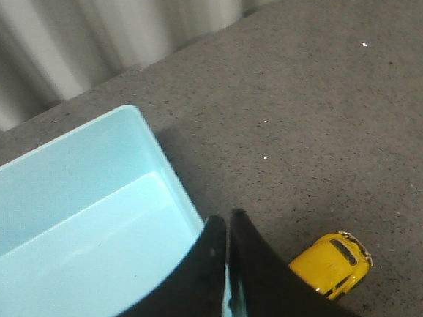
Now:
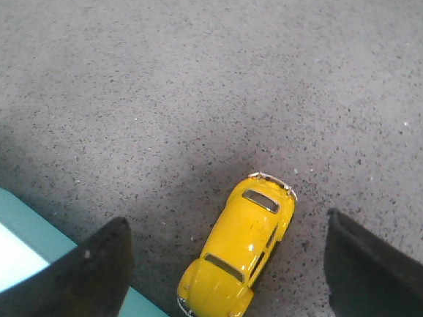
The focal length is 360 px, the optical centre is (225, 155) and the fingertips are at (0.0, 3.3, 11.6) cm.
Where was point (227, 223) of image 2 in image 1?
[311, 255]
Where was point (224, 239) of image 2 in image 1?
[305, 265]
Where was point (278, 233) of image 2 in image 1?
[348, 283]
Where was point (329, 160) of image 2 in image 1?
[410, 249]
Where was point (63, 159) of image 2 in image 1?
[204, 165]
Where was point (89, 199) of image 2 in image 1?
[211, 200]
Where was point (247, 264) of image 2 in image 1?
[320, 288]
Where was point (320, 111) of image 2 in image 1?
[416, 208]
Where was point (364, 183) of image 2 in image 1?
out of view
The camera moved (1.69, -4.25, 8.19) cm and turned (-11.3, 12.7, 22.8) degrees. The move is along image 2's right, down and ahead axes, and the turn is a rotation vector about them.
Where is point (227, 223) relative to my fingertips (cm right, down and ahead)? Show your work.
In image 1: (311, 255)
Lens distortion: small
With the camera's turn undone = (311, 255) rotated by (11.3, -12.7, -22.8) degrees = (247, 158)
Parallax in y = 158 - 223 = -65 px
Pixels from centre = 158 - 155 = 3 px
Depth = (focal length * move down - pixels from centre * move ahead) / parallax = (360 * (-4.25) - 3 * 8.19) / (-65) = (-1530 - 24.57) / (-65) = -1554.57 / (-65) = 23.9 cm
Right of the camera = (x - centre x) * depth / focal length = (227 - 225) * 23.9 / 360 = 0.1 cm
Down from the camera = (y - centre y) * depth / focal length = (223 - 155) * 23.9 / 360 = 4.5 cm
Offset = (right, down, depth) - fingertips = (0.1, 4.5, 23.9) - (0.0, 3.3, 11.6) = (0.1, 1.2, 12.3) cm
Between the fingers? no
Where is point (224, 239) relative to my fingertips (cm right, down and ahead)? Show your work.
In image 1: (305, 265)
Lens distortion: small
With the camera's turn undone = (305, 265) rotated by (11.3, -12.7, -22.8) degrees = (245, 169)
Parallax in y = 169 - 239 = -70 px
Pixels from centre = 169 - 155 = 14 px
Depth = (focal length * move down - pixels from centre * move ahead) / parallax = (360 * (-4.25) - 14 * 8.19) / (-70) = (-1530 - 114.66) / (-70) = -1644.66 / (-70) = 23.5 cm
Right of the camera = (x - centre x) * depth / focal length = (224 - 225) * 23.5 / 360 = -0.1 cm
Down from the camera = (y - centre y) * depth / focal length = (239 - 155) * 23.5 / 360 = 5.5 cm
Offset = (right, down, depth) - fingertips = (-0.1, 5.5, 23.5) - (0.0, 3.3, 11.6) = (-0.1, 2.2, 11.9) cm
Between the fingers? no
